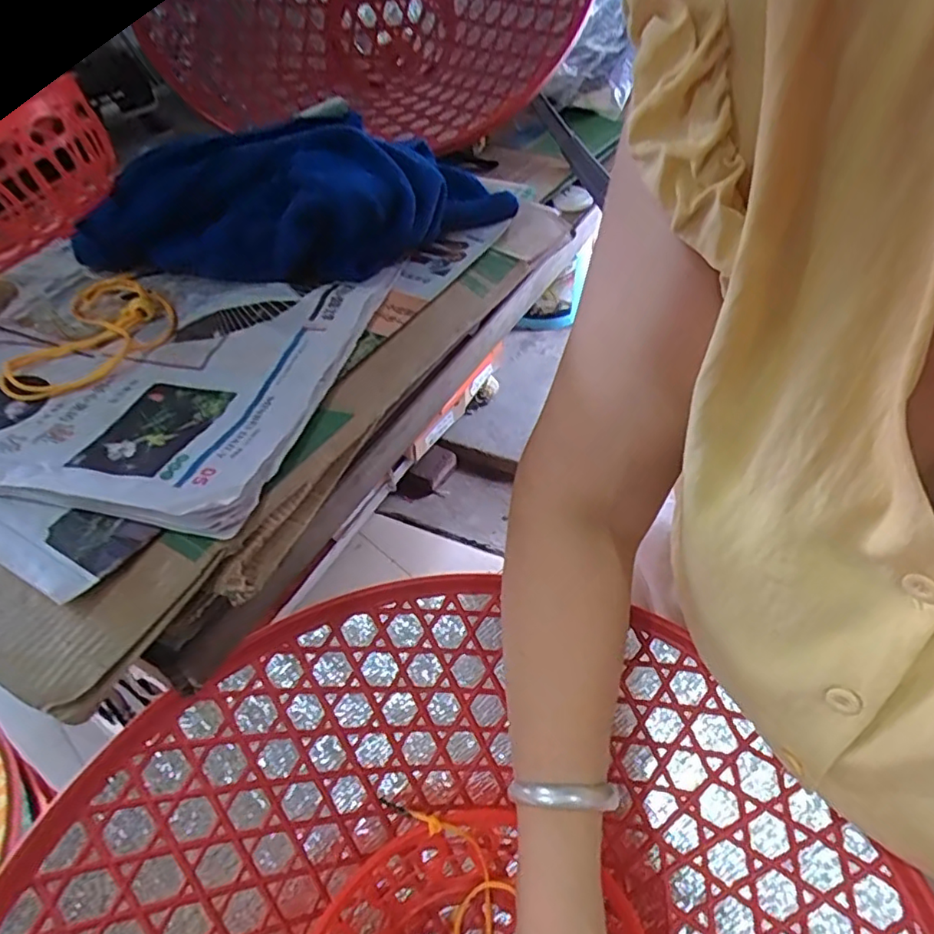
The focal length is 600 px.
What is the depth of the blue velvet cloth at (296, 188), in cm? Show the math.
Opposite edges: (73, 256), (514, 194)
Physical span ~ 29.6 cm
Apparent span = sqrt((514 - 73)**2 + (256 - 194)**2) = 445 px
Distance from the camera = focal length * physical span / apparent span = 600 * 29.6 / 445 = 39.9 cm
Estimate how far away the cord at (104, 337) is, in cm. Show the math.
Opposite edges: (1, 391), (163, 296)
Physical span ~ 11.0 cm
Apparent span = sqrt((163 - 1)**2 + (391 - 296)**2) = 188 px
Distance from the camera = focal length * physical span / apparent span = 600 * 11.0 / 188 = 35.1 cm
